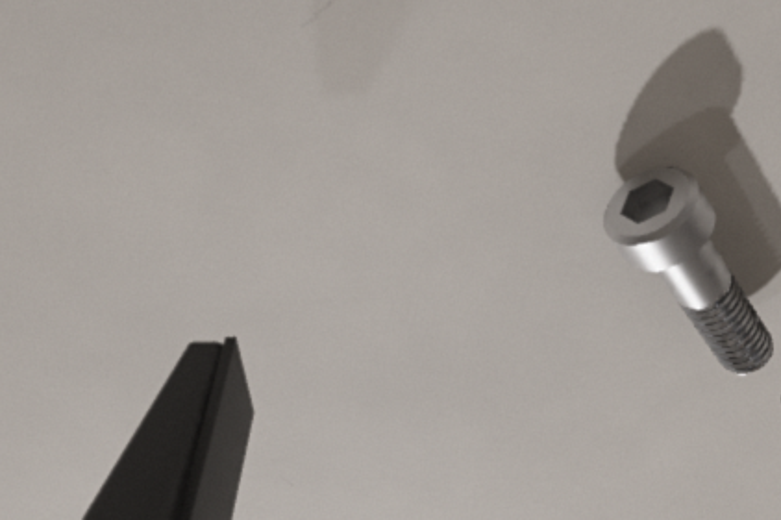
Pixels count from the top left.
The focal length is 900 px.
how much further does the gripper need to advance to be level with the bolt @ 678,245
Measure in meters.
0.025
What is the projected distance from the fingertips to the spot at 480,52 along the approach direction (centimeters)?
4.3
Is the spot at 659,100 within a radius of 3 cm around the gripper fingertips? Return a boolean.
false
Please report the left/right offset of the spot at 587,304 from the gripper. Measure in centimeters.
right: 1.8
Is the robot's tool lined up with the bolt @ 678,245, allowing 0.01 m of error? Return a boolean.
false
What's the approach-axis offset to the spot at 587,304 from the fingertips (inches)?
1.7
